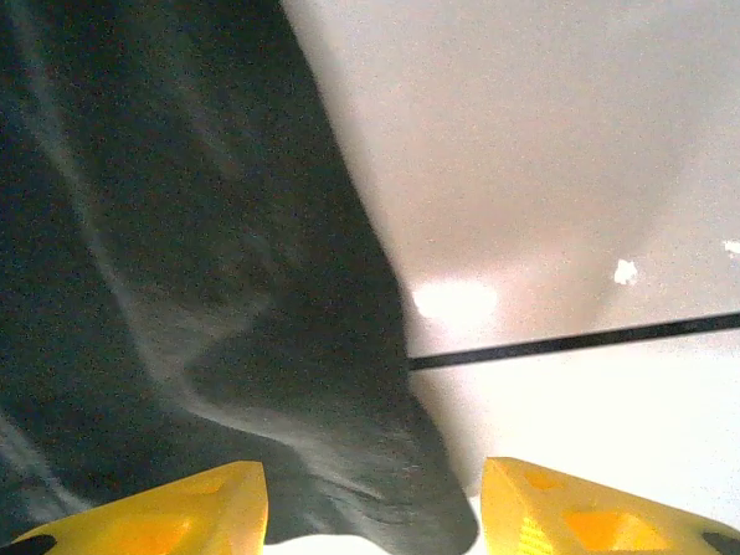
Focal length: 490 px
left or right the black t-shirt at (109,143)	left
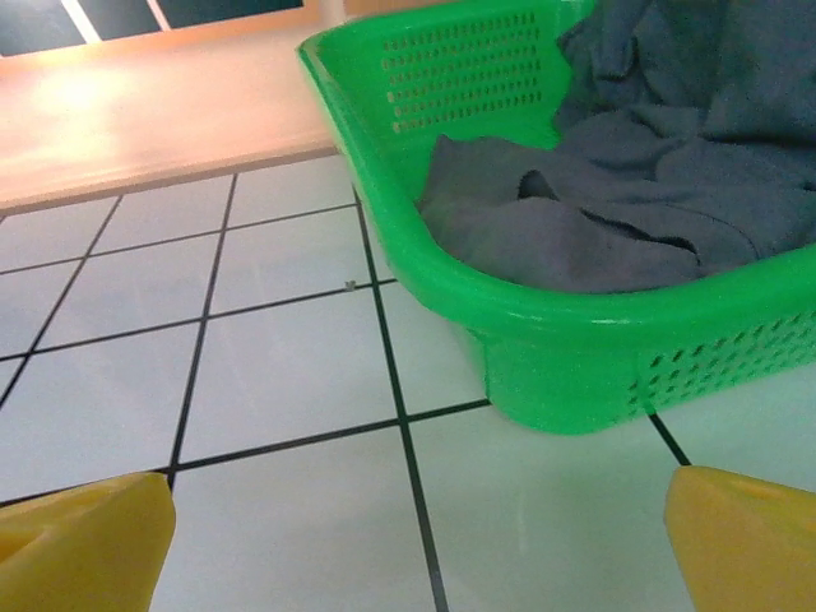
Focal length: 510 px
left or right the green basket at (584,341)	right
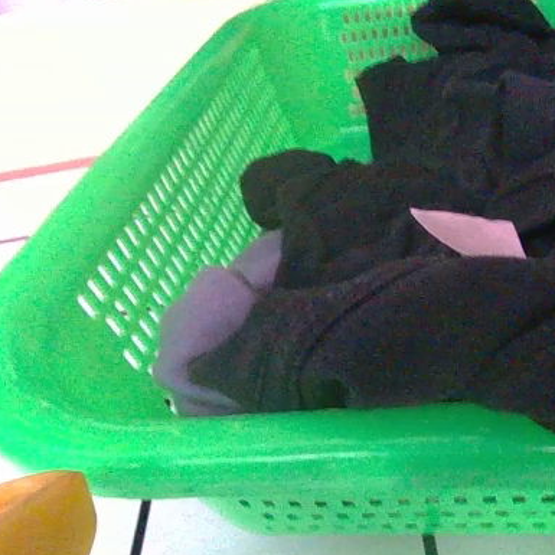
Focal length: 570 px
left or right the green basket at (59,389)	left
